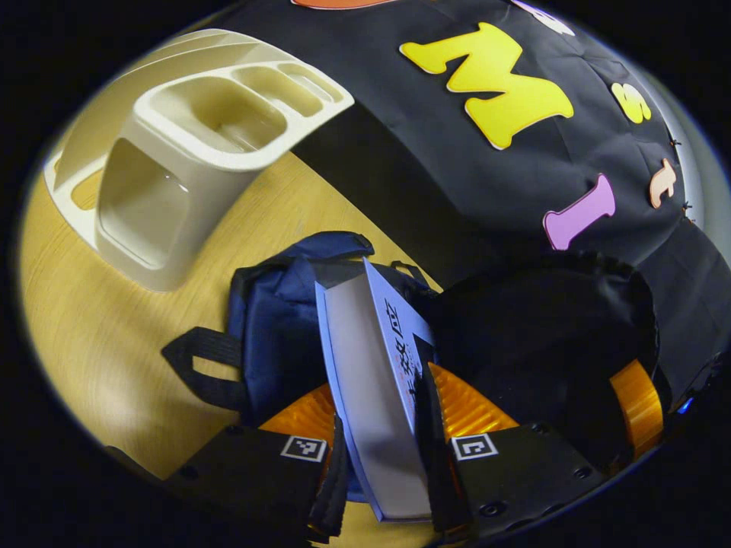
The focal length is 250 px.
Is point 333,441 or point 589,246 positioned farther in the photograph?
point 589,246

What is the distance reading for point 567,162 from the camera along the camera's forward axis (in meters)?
0.351

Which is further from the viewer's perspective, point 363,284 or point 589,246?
point 589,246

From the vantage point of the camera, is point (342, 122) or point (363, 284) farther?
point (342, 122)

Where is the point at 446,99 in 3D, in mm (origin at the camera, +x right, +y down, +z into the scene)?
(140, -381, 325)

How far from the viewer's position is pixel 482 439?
0.187 ft

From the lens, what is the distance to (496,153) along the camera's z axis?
1.280 feet

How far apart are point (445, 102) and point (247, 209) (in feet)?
1.343

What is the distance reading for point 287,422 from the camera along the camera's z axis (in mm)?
82

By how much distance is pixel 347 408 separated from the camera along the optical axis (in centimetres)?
9.6

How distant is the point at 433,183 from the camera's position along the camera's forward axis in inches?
17.66

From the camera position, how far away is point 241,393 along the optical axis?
0.467 ft

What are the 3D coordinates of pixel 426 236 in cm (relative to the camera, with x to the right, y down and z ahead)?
(14.4, -10.2, 55.3)

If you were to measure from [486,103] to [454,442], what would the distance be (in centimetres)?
55.8

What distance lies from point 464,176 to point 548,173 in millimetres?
211

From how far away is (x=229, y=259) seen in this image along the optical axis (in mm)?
228

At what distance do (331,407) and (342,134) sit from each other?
466 mm
